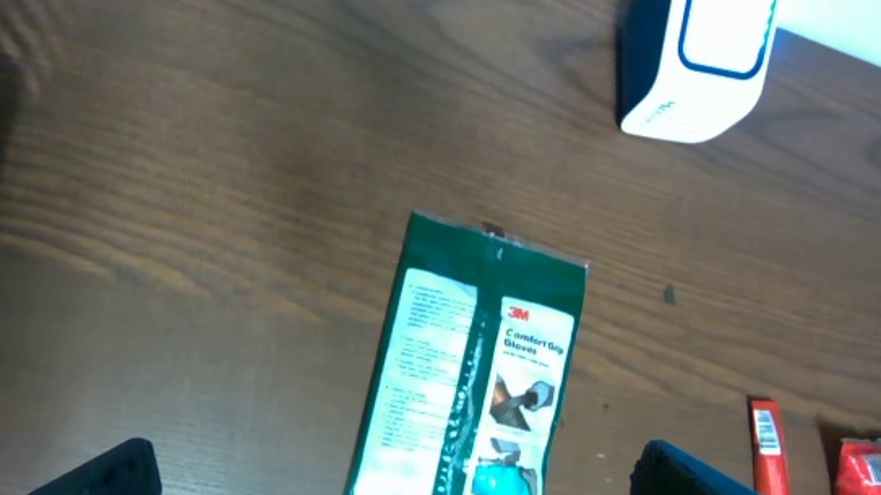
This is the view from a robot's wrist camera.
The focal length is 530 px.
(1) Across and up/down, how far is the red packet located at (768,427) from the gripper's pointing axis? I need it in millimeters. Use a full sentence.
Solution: To center the red packet located at (768,427) on the tool axis, the gripper moves 295 mm right and 210 mm down.
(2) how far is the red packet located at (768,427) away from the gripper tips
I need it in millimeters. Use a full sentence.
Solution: The red packet located at (768,427) sits 438 mm from the gripper's fingertips.
